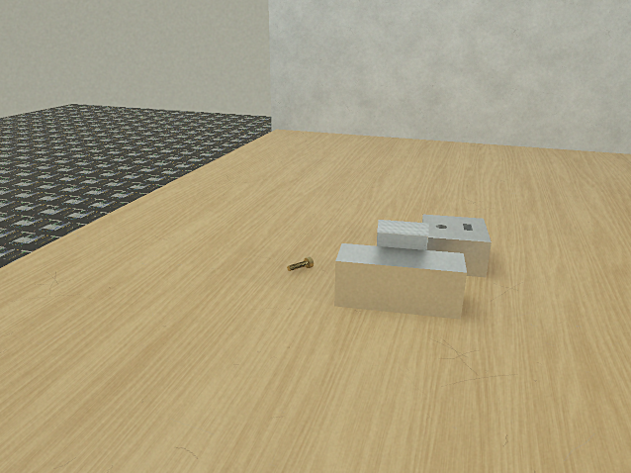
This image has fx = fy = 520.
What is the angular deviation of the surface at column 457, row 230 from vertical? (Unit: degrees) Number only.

89

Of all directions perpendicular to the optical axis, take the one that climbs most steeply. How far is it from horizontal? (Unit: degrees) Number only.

67

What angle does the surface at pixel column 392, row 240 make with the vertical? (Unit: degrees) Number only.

31

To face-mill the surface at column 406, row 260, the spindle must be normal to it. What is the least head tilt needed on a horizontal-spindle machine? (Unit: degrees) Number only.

90

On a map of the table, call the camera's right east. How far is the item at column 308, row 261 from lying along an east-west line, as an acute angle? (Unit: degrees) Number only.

36

